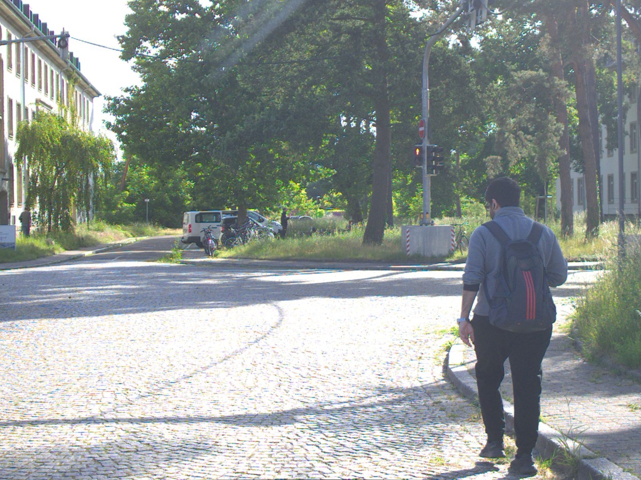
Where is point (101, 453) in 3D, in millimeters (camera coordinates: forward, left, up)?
(8834, 1408, -1368)

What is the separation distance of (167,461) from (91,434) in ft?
3.91

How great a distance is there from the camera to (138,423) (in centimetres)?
1007

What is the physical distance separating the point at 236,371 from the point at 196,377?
66 cm

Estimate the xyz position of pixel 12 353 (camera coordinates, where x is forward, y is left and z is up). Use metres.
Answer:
(15.74, 3.54, -1.30)

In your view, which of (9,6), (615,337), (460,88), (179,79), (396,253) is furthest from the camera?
(9,6)

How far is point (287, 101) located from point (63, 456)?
131 ft

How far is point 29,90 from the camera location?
73.2 meters

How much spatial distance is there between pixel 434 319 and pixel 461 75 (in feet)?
93.5

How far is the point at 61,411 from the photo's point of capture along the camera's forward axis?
35.2ft

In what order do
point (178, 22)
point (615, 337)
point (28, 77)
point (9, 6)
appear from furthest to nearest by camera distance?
1. point (28, 77)
2. point (9, 6)
3. point (178, 22)
4. point (615, 337)

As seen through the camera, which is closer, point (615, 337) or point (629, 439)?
point (629, 439)

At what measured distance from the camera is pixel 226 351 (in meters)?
15.2

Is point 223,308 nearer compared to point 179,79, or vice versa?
point 223,308

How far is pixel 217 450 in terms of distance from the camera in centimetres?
892

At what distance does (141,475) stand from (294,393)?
3.85 metres

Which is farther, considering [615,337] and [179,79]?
[179,79]

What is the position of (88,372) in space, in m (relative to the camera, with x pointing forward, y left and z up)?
(13.32, 2.25, -1.28)

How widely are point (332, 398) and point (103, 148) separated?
60145 mm

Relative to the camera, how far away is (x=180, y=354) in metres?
14.8

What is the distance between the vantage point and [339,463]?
856 cm

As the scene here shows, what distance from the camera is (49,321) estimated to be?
19.9m

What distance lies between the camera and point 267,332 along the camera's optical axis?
17515 mm
